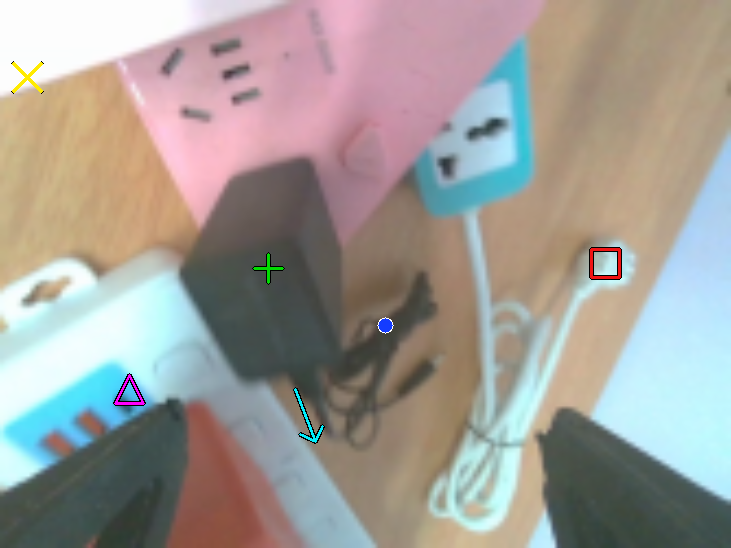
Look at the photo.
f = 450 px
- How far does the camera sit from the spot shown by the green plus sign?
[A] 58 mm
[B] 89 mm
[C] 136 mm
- B
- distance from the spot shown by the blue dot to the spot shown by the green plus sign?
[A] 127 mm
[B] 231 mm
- A
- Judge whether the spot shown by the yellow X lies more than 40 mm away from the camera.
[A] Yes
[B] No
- A
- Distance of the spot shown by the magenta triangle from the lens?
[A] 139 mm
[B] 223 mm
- A
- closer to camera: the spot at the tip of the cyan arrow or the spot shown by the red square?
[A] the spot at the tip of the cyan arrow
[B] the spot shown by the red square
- A
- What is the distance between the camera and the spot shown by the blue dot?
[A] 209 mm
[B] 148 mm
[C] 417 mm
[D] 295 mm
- A
